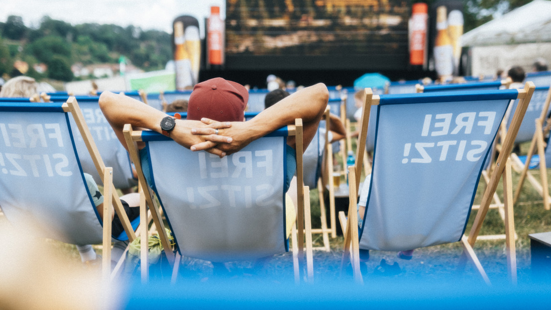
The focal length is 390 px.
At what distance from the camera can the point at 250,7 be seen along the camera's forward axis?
1223 centimetres

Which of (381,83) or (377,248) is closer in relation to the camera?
(377,248)

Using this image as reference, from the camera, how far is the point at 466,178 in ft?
5.18

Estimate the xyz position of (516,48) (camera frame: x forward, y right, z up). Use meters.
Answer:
(12.56, 7.80, 3.44)

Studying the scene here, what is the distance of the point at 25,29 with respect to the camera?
1305 inches

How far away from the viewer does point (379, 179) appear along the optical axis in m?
1.55

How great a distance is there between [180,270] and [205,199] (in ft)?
1.80

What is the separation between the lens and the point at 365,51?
41.0 ft

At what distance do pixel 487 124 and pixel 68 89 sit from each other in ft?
58.4

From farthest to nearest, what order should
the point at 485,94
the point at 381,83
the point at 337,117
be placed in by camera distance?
1. the point at 381,83
2. the point at 337,117
3. the point at 485,94

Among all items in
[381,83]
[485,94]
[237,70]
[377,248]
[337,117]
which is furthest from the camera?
[237,70]

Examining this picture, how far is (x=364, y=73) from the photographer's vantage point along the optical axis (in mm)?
13206

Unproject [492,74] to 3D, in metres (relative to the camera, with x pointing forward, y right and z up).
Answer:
(12.76, 7.16, 2.66)

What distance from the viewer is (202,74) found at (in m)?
13.6

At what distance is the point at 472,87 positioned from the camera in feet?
7.72

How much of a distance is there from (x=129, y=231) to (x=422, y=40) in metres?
12.1

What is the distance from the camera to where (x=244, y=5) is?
12209 millimetres

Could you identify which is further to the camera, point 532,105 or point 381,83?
point 381,83

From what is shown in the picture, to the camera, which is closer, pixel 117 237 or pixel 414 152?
pixel 414 152

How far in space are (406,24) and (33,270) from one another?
12456mm

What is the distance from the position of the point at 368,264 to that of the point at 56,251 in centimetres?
203

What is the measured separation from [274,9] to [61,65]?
29449 mm

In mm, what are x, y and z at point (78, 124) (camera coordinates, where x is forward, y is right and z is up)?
(1528, -778, 121)
